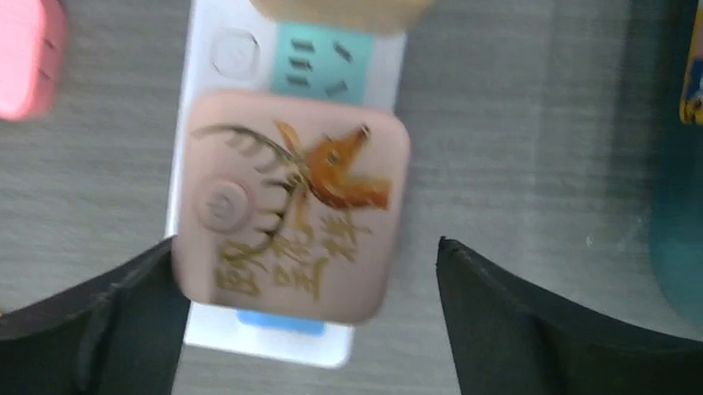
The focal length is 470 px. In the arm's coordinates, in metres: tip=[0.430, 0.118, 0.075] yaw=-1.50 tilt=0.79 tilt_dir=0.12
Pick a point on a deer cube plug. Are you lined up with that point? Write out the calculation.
Deer cube plug: at (293, 185)
Spot straight below the gripper: (316, 247)
Error right in the image ≈ -0.003 m
Error up in the image ≈ 0.022 m
Image right, in the arm's axes = (cos(yaw), sin(yaw)) = (cos(-1.50), sin(-1.50)) = (0.071, -0.997)
Image up, in the arm's axes = (-sin(yaw), cos(yaw)) = (0.997, 0.071)
Move = error right × image right + error up × image up = -0.003 × (0.071, -0.997) + 0.022 × (0.997, 0.071) = (0.022, 0.005) m
Goal = tip + move = (0.430, 0.118) + (0.022, 0.005) = (0.452, 0.123) m
Length of the move = √(0.022² + 0.005²) = 0.023 m
Lined up (within 0.02 m)? 0.023 ≥ 0.02, so no
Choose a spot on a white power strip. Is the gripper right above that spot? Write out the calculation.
White power strip: at (232, 40)
Spot straight below the gripper: (316, 247)
Error right in the image ≈ -0.032 m
Error up in the image ≈ 0.069 m
Image right, in the arm's axes = (cos(yaw), sin(yaw)) = (cos(-1.50), sin(-1.50)) = (0.071, -0.997)
Image up, in the arm's axes = (-sin(yaw), cos(yaw)) = (0.997, 0.071)
Move = error right × image right + error up × image up = -0.032 × (0.071, -0.997) + 0.069 × (0.997, 0.071) = (0.067, 0.037) m
Goal = tip + move = (0.430, 0.118) + (0.067, 0.037) = (0.497, 0.155) m
Length of the move = √(0.067² + 0.037²) = 0.077 m
Lined up (within 0.02 m)? 0.077 ≥ 0.02, so no
